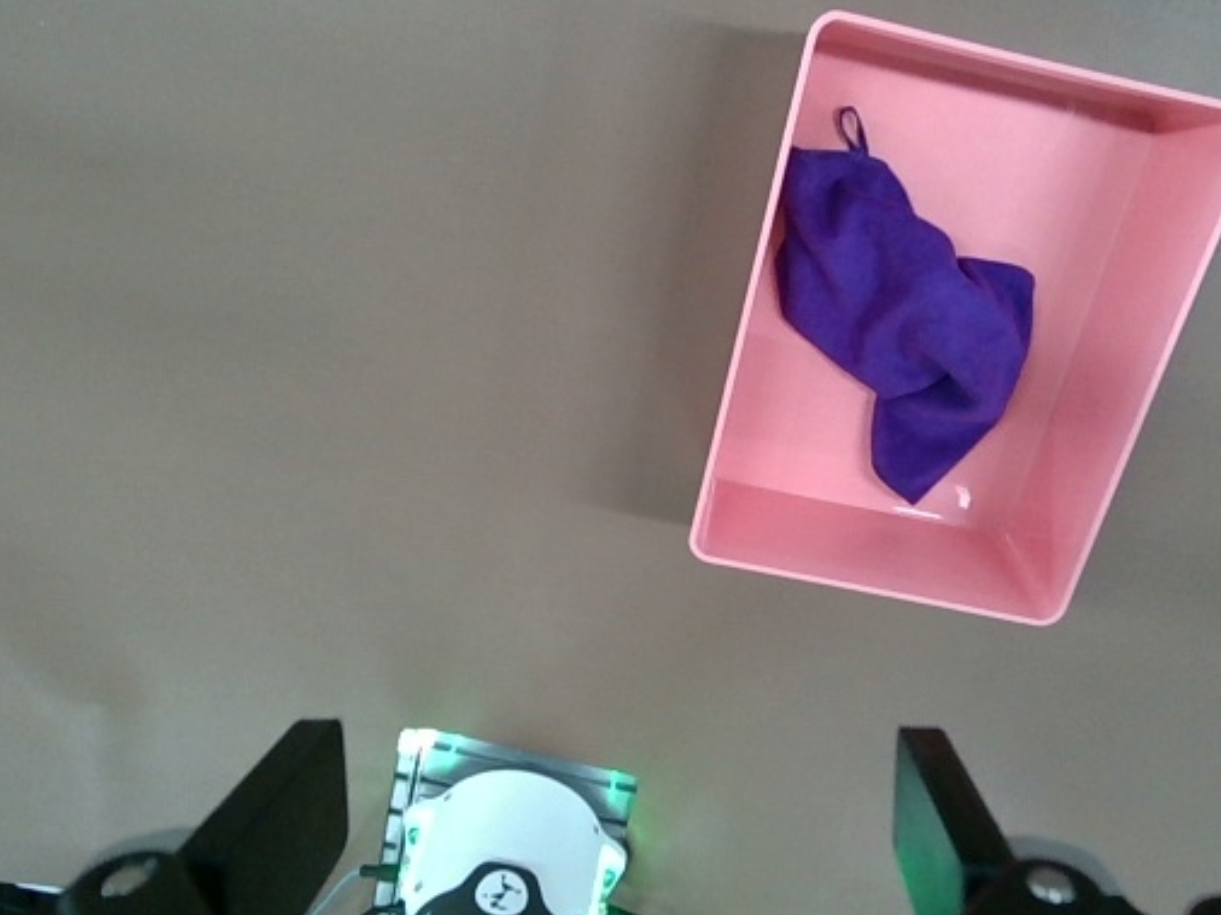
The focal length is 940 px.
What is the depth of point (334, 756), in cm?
14.6
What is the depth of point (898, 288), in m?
0.578
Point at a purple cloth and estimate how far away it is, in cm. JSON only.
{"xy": [930, 327], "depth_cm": 57.6}
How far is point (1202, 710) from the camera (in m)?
0.731
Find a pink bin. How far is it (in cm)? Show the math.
Location: (1096, 182)
Edges: (751, 280), (1160, 377)
Span in pixels = √((1160 - 751)² + (377 - 280)²) = 420 px
Physical span ≈ 25.2 cm
Depth = focal length · physical span / span in pixels = 940 · 25.2 / 420 = 56.4 cm
